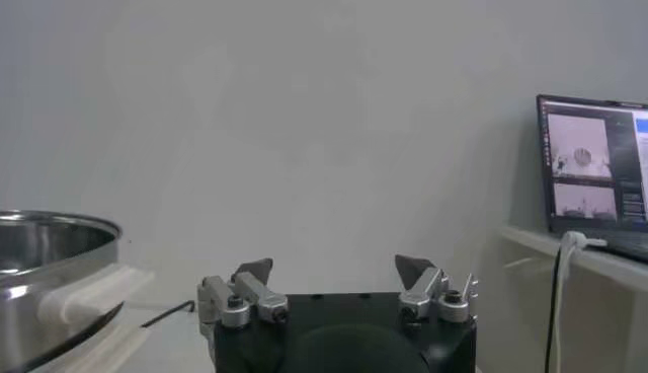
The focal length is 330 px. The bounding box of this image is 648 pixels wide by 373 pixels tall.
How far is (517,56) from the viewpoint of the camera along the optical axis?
1.971 ft

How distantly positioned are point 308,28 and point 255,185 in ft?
1.004

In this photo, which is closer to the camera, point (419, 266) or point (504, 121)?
point (419, 266)

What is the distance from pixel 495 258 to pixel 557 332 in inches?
8.80

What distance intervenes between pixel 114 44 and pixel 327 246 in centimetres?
55.0

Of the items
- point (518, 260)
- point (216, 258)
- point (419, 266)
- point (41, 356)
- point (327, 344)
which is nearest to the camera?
point (327, 344)

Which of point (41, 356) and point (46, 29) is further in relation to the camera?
point (46, 29)

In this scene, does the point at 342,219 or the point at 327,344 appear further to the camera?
the point at 342,219

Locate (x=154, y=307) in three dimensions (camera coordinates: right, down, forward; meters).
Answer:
(-0.338, 0.226, 0.650)

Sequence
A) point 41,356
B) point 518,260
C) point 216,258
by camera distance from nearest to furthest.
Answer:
1. point 41,356
2. point 518,260
3. point 216,258

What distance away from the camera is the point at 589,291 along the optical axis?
0.530 metres

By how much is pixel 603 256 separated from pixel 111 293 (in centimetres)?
54.1

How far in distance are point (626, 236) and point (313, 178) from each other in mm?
512

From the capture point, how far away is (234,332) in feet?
0.461

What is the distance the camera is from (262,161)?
0.648 meters

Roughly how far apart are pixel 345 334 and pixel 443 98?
0.569 meters

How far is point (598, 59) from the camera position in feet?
1.976

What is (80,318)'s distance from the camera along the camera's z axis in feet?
0.865

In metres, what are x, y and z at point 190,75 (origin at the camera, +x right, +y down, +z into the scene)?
(-0.255, -0.219, 0.624)

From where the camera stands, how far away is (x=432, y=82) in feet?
1.993

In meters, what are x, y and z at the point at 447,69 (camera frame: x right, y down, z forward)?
(0.220, -0.223, 0.604)

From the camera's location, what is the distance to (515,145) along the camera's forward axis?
24.41 inches

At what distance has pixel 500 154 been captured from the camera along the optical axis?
2.042 ft
